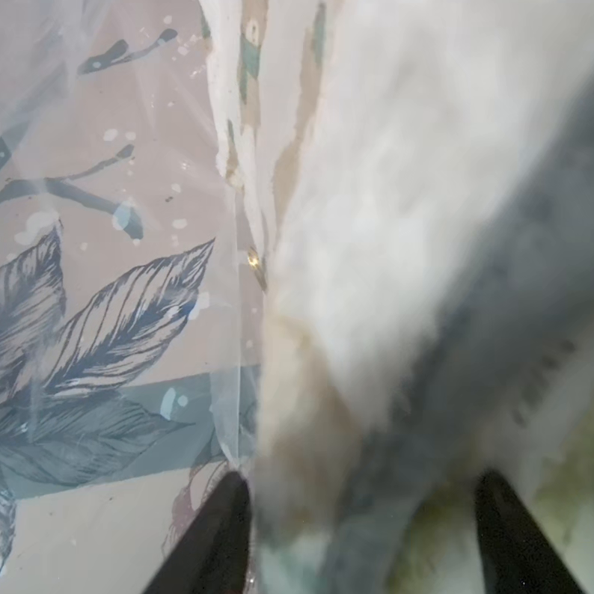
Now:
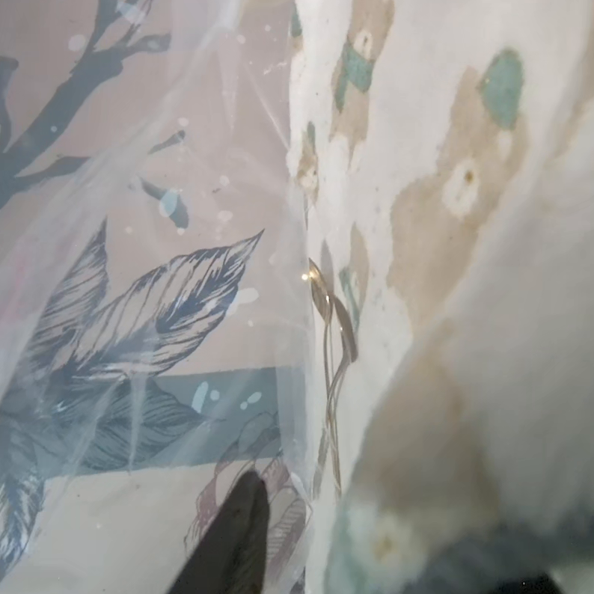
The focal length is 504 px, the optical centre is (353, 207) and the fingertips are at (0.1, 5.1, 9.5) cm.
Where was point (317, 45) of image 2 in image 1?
[223, 43]
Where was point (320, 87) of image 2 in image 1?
[231, 84]
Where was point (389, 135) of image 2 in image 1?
[271, 113]
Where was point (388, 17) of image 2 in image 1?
[265, 2]
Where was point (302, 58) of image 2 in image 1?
[214, 59]
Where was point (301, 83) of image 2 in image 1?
[217, 83]
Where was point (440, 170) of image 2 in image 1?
[297, 134]
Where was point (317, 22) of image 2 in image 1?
[221, 20]
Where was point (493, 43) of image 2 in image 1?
[313, 1]
